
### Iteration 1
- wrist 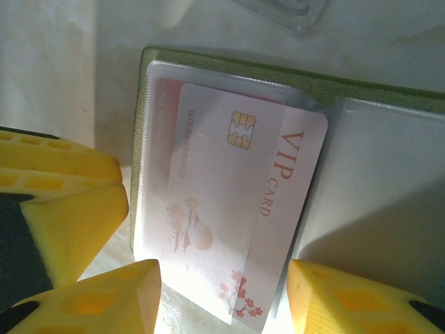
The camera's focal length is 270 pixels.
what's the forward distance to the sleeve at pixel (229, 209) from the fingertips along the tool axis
approximately 0.016 m
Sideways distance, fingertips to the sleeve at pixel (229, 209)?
right by 0.002 m

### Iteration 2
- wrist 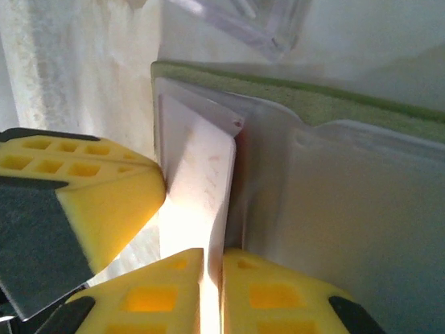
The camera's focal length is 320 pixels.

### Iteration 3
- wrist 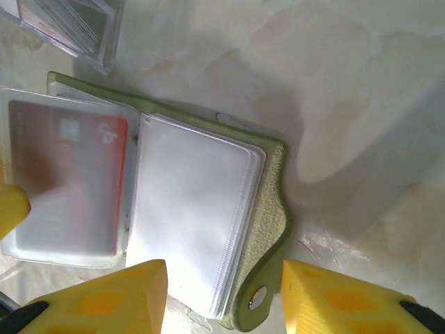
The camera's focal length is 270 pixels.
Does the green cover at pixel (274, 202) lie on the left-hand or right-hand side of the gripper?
right

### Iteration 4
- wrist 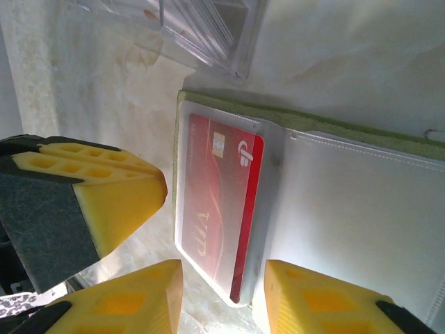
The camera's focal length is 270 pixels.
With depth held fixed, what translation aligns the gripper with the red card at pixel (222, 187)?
left by 0.000 m / up by 0.008 m
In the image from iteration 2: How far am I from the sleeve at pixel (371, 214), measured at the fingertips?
approximately 0.046 m
